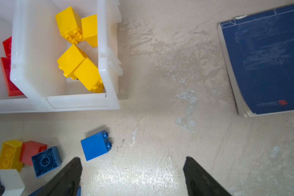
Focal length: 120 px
Question: I need the approach-axis distance from the fingertips to the blue book at (x=267, y=63). Round it.
Answer: roughly 4 inches

Question: The blue book at (x=267, y=63) sideways from the fingers: how far? Round it.
Answer: right: 7 inches

